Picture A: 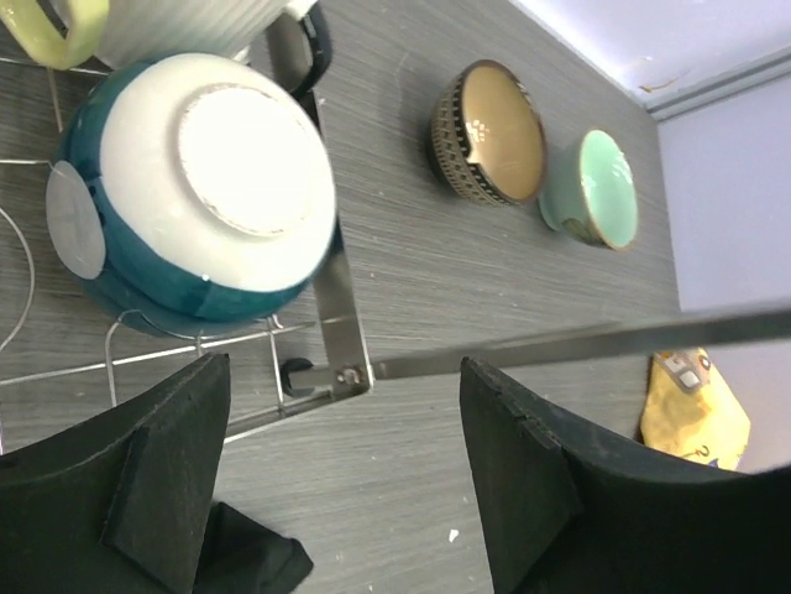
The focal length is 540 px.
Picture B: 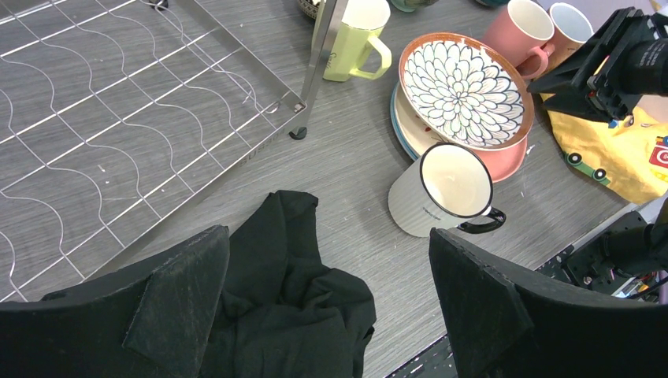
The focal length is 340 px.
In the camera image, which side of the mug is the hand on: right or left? Left
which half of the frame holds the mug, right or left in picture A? Right
